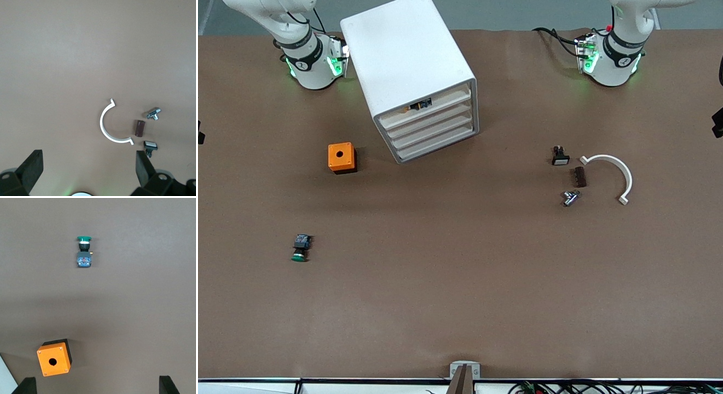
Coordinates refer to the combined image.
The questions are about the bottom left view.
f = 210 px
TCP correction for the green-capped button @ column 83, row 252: Left: 5.9 cm / up: 15.1 cm
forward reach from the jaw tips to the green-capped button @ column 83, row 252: 40.8 cm
